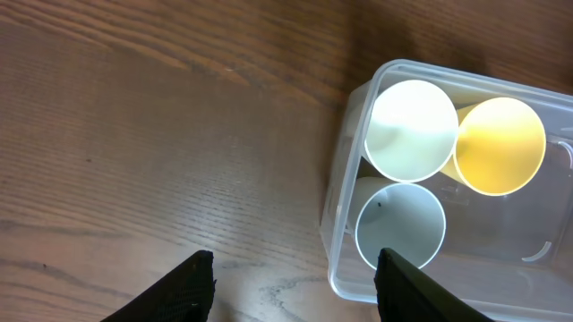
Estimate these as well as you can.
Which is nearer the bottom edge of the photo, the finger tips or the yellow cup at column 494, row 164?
The finger tips.
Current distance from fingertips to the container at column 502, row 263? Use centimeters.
37.4 cm.
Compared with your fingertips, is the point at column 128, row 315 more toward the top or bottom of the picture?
Bottom.
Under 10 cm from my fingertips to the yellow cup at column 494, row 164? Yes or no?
No.
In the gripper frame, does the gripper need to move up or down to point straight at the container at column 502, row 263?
Down.
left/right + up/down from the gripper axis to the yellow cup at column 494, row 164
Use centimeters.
Right: 18.4 cm, down: 4.3 cm.
